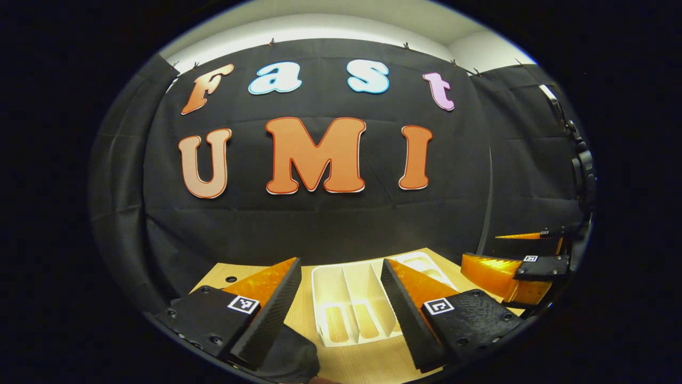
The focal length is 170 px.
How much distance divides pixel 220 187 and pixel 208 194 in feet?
0.272

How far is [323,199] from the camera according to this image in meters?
0.653

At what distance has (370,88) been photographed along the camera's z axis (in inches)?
22.24

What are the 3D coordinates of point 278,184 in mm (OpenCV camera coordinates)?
(-228, -50, 614)

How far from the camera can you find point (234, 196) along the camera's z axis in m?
0.605

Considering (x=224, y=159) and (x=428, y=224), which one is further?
(x=428, y=224)

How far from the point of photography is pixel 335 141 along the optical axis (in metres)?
0.605

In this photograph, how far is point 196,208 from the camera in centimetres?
59.0

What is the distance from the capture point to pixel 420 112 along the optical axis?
0.625m

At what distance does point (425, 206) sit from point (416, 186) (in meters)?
0.124

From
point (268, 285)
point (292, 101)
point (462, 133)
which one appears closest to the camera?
point (268, 285)

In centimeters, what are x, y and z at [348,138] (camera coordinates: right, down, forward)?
(3.3, -24.6, 60.8)

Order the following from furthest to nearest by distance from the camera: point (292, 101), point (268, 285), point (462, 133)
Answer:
point (462, 133)
point (292, 101)
point (268, 285)

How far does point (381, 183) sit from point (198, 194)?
2.665 ft

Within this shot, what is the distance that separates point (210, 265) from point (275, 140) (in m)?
0.819

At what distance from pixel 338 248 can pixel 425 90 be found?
3.123 feet

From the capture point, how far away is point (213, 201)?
0.597m

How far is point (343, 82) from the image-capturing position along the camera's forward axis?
0.556 metres

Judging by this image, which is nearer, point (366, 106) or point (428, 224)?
point (366, 106)

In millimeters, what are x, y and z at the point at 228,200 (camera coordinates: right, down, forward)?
(-462, 23, 605)

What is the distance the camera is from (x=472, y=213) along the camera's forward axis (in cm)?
78.0

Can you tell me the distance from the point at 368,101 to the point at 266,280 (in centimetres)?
72.1

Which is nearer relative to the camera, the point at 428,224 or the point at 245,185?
the point at 245,185
